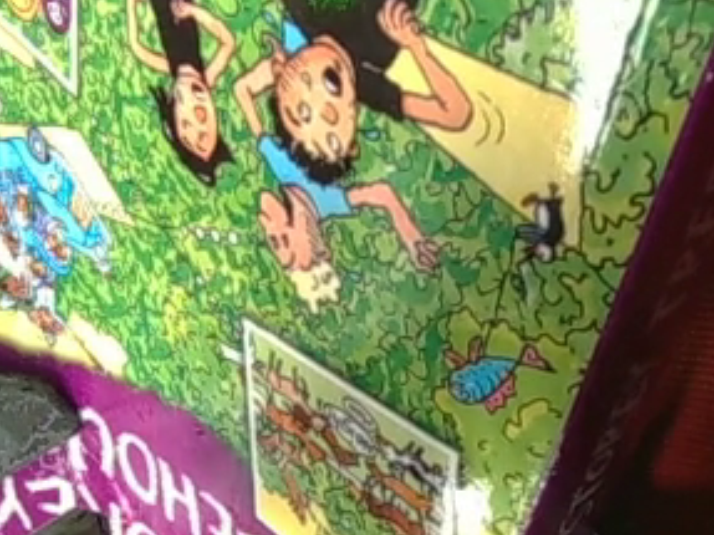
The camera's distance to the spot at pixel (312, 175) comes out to 11.2 cm.
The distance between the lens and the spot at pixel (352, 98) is 10.4 cm.
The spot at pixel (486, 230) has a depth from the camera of 9.7 cm.
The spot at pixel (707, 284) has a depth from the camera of 9.7 cm.
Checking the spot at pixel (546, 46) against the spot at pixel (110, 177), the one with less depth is the spot at pixel (546, 46).
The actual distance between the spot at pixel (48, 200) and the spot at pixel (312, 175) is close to 6.3 cm.
